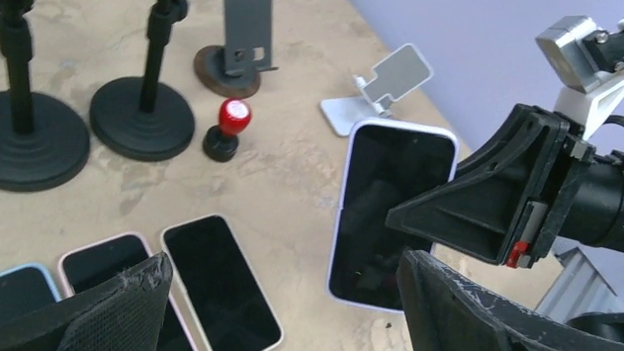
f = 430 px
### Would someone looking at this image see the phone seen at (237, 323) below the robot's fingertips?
Yep.

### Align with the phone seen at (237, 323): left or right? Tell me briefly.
To reach the phone seen at (237, 323), the hand has to go left.

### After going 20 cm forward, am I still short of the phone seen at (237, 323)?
nope

